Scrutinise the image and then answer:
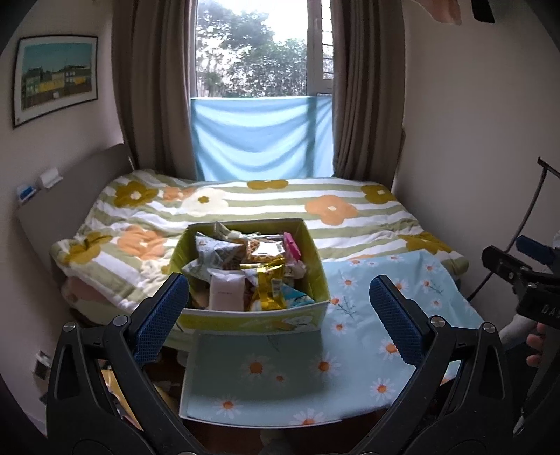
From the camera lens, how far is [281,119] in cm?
146.7

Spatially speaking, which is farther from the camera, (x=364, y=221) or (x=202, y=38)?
(x=202, y=38)

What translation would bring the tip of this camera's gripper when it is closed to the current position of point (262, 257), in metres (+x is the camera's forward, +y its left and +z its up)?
(0.297, 0.033, -0.053)

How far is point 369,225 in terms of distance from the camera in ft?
3.429

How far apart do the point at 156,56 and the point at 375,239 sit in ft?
6.618

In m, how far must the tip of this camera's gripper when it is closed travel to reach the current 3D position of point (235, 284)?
0.289

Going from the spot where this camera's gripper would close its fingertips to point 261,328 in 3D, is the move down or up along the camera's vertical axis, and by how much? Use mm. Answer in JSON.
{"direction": "down", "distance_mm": 177}

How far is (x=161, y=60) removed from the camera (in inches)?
46.23

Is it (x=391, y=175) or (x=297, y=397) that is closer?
(x=297, y=397)

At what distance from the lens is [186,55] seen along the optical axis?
1.183 meters

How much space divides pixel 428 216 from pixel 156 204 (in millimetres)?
1636

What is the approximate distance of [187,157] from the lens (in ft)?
4.918

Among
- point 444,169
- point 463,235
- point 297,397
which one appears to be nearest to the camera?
point 297,397

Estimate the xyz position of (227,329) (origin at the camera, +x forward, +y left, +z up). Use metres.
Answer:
(0.355, 0.096, -0.216)

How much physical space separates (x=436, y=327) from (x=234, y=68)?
1.859m

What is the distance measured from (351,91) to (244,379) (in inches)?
63.60

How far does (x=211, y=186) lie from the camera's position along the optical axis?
53.58 inches

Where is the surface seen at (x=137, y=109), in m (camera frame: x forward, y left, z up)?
(1.250, 1.088, 0.806)

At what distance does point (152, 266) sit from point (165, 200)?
1.733 ft

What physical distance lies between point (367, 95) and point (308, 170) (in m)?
0.748

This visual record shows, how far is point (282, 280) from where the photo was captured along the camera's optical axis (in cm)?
41.9

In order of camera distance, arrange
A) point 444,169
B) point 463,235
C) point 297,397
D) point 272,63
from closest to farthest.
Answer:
point 297,397
point 463,235
point 444,169
point 272,63

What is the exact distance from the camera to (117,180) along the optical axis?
3.639ft

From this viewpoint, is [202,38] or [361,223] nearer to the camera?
[361,223]

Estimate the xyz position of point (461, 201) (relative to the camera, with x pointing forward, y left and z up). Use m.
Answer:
(0.809, -0.938, 0.063)

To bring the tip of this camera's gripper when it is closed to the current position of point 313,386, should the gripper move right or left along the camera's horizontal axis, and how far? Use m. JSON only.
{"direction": "right", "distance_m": 0.061}

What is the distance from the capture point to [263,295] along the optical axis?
0.370 meters
